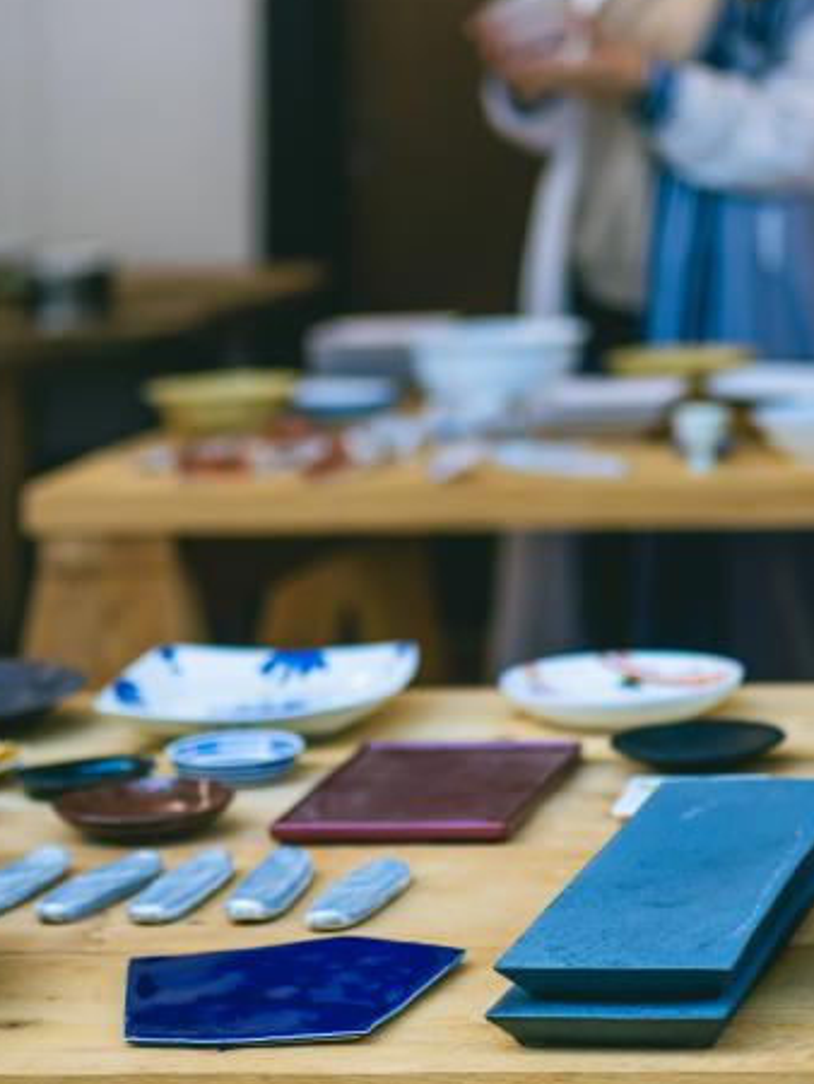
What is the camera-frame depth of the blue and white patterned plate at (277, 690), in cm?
277.3
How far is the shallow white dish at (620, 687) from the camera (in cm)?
273.4
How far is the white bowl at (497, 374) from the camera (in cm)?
428.2
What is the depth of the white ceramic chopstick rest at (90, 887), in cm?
231.4
